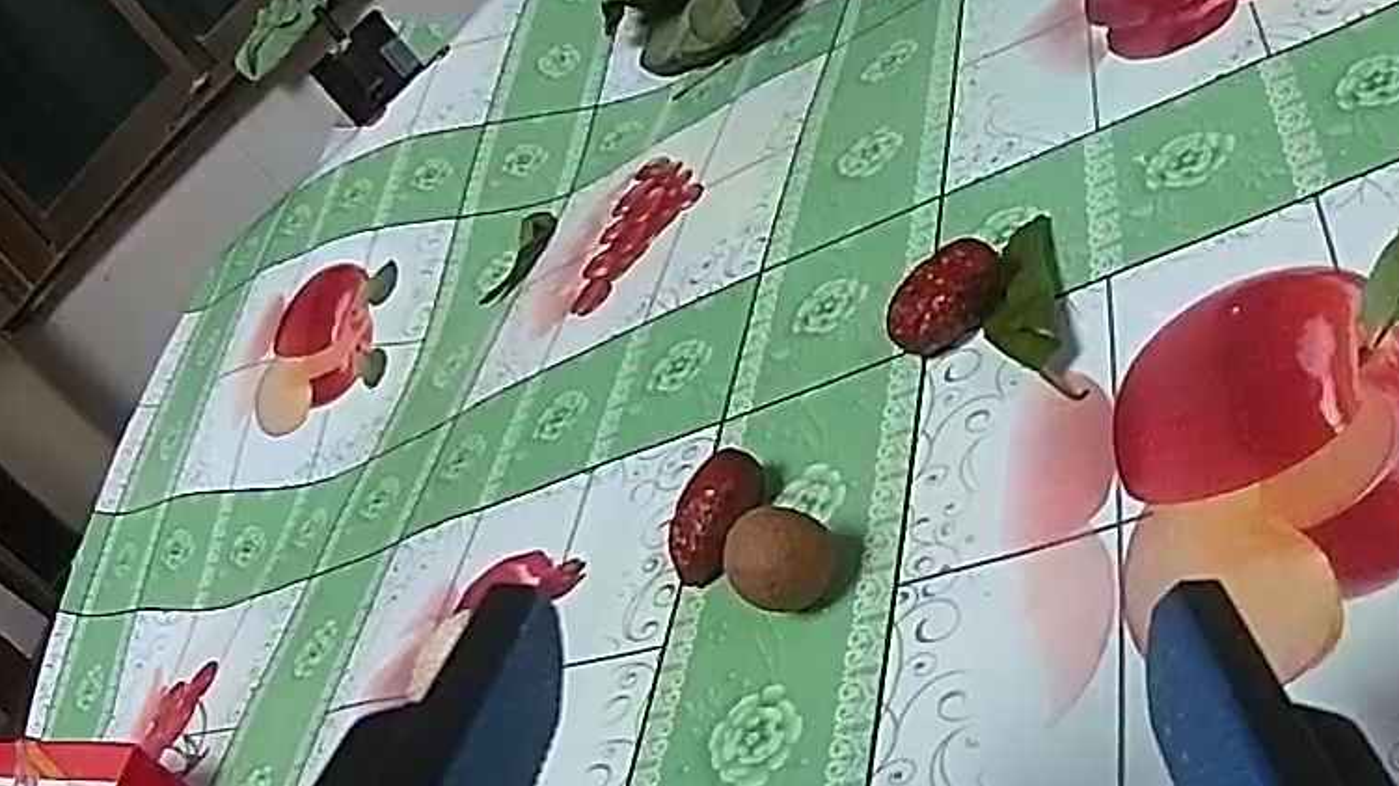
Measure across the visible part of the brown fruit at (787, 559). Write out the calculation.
Real size ≈ 2.2 cm
Edges: (723, 559), (837, 559)
Size in pixels = 837 − 723 = 114 px
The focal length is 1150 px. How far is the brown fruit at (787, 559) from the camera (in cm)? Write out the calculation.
Depth = focal length × real size / size in pixels = 1150 × 2.2 / 114 = 22.2 cm
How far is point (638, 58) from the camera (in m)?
0.547
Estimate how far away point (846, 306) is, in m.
0.299
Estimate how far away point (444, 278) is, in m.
0.492
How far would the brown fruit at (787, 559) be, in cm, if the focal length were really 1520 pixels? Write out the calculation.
Depth = focal length × real size / size in pixels = 1520 × 2.2 / 114 = 29.3 cm
